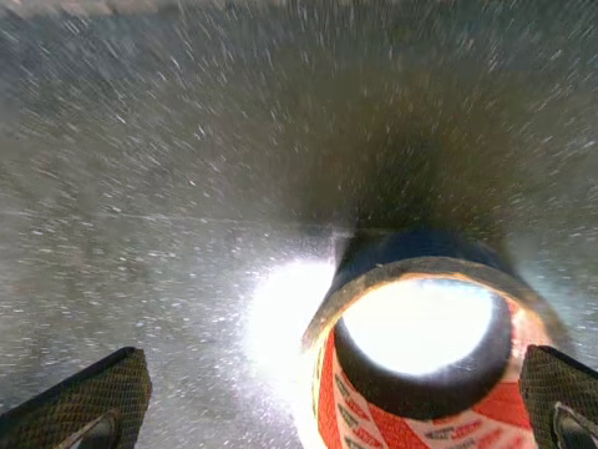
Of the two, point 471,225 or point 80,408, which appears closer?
point 80,408

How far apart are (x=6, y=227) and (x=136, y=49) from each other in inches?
4.48

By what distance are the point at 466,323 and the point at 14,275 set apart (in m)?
0.22

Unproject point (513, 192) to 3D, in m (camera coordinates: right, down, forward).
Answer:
(0.084, -0.012, 0.153)

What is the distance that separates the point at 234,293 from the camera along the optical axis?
7.47 inches

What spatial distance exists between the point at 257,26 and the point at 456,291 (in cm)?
13.7

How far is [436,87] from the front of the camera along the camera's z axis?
0.512 feet

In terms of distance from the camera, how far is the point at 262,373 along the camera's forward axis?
0.627 feet

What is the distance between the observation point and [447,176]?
159 millimetres

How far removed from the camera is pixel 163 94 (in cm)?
18.7

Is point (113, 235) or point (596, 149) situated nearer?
point (596, 149)

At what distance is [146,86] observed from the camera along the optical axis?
0.19 metres

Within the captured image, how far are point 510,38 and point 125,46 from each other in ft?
0.53

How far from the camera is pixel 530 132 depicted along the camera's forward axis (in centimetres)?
14.9

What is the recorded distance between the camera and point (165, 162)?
191 mm

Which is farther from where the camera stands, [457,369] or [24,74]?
[24,74]

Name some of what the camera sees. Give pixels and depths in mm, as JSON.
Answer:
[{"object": "tape roll", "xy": [427, 343], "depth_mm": 169}]

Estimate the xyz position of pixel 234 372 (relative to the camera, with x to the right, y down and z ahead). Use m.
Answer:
(-0.030, 0.070, 0.195)
